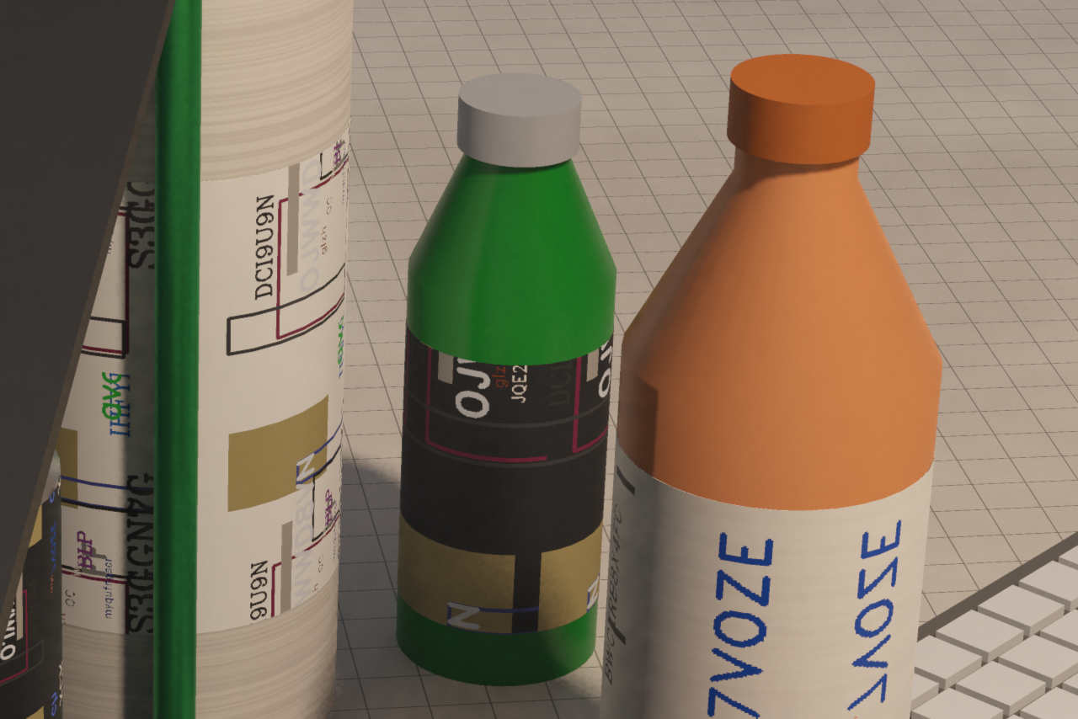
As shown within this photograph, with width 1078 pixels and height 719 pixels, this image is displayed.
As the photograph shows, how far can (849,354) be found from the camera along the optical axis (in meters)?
0.814

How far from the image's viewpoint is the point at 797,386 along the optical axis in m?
0.812

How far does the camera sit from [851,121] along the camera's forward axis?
0.808 metres

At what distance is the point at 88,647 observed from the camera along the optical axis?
3.062ft

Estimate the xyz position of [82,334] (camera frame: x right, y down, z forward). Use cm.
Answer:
(-7.9, -0.4, 68.3)

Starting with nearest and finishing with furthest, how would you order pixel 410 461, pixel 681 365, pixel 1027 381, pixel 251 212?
pixel 681 365 < pixel 251 212 < pixel 410 461 < pixel 1027 381

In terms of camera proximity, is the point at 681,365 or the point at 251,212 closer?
the point at 681,365

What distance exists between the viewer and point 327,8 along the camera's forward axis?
89.0cm

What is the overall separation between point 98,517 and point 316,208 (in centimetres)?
8.9

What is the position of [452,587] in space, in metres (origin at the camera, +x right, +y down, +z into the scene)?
(-0.022, 0.057, 0.988)

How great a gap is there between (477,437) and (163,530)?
0.317 feet

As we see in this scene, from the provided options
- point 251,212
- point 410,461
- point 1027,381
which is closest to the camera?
point 251,212

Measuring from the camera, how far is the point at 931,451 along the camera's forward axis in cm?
84.1

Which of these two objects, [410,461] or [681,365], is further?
[410,461]

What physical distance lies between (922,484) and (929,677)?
0.150m

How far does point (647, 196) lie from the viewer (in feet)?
4.263

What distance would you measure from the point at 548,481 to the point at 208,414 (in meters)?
0.104

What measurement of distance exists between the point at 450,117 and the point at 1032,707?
454 millimetres

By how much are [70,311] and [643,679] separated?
211 mm

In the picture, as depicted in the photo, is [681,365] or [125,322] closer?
[681,365]

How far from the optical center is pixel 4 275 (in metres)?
0.696

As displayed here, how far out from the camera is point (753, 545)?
82.3 centimetres

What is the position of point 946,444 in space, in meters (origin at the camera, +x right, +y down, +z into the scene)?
(0.117, 0.024, 1.137)
